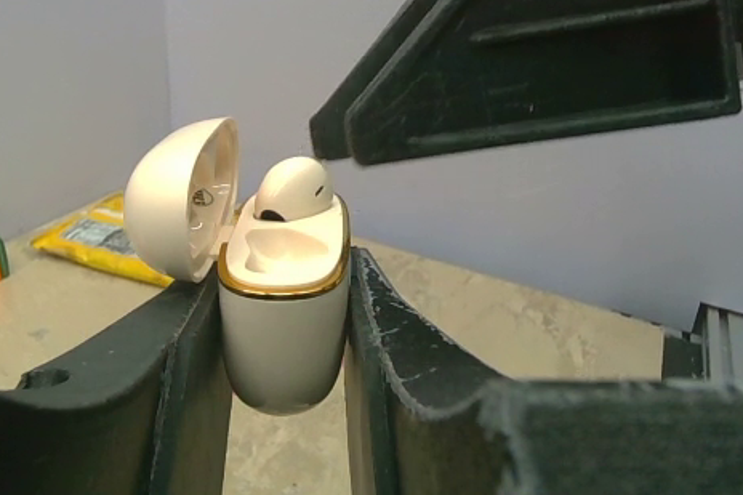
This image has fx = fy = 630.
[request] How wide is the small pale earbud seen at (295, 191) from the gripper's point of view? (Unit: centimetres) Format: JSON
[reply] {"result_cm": 1.5}
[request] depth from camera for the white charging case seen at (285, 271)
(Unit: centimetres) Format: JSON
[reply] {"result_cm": 10.4}
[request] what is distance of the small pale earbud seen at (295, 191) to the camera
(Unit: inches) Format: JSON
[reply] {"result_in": 4.9}
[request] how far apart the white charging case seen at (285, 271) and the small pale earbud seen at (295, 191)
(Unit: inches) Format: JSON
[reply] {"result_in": 0.9}
